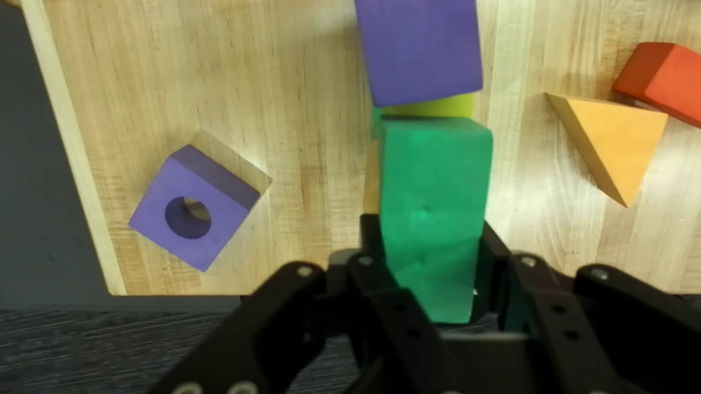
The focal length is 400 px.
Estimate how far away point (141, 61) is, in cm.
32.2
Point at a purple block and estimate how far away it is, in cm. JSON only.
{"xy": [193, 237], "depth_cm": 33.9}
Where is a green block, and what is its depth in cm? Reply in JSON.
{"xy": [434, 148], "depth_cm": 14.0}
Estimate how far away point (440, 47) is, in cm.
12.8
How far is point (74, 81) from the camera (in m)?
0.332
